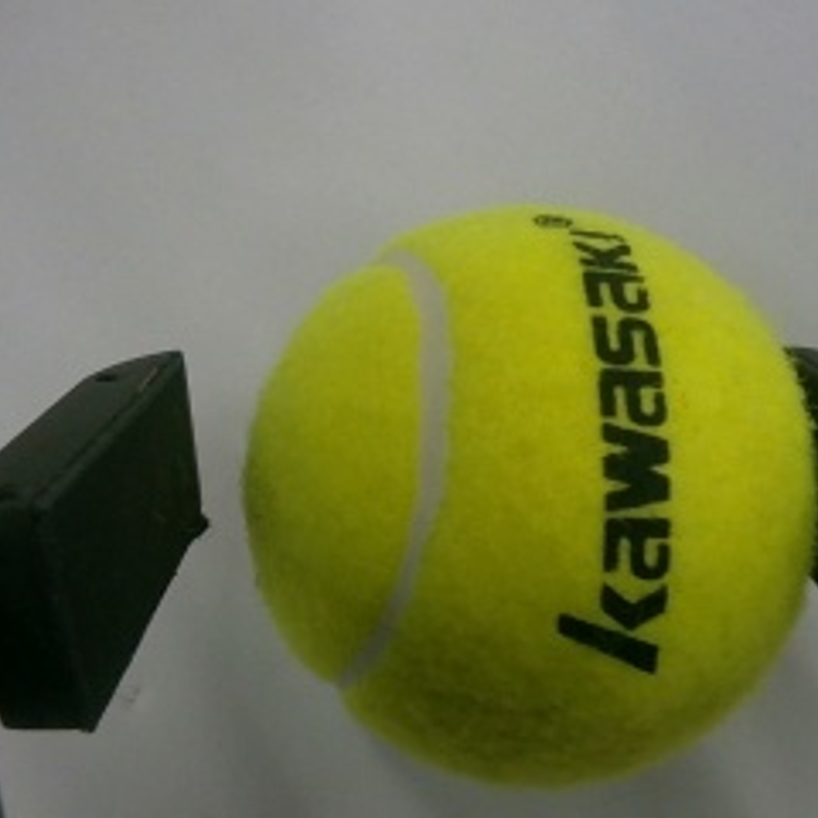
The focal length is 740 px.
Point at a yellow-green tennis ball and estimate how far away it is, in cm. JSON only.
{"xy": [533, 475], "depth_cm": 6.8}
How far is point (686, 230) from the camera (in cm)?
13.3
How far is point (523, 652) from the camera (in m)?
0.070
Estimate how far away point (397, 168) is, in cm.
13.8
